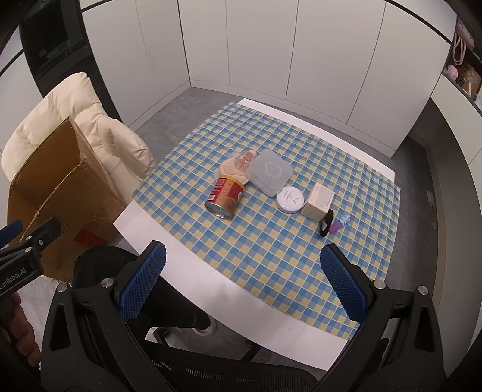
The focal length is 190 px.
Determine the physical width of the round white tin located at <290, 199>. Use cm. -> 5.4
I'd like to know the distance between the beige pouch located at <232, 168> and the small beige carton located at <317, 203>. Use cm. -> 17.9
